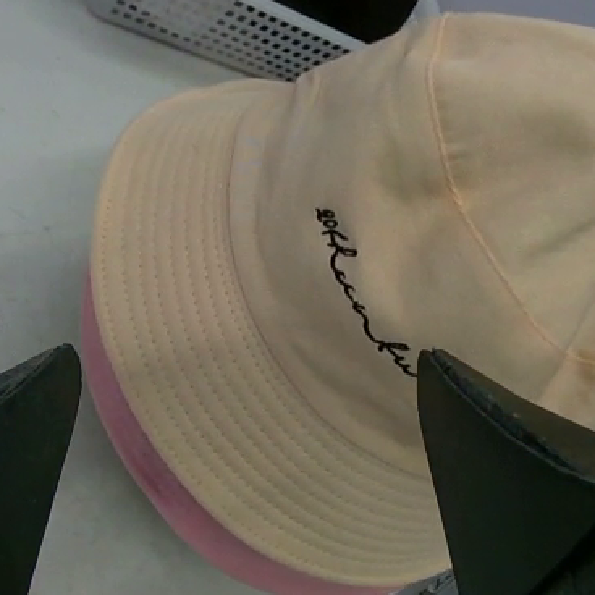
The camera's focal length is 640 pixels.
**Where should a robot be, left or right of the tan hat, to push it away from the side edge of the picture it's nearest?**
right

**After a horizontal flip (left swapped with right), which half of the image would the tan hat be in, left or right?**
left

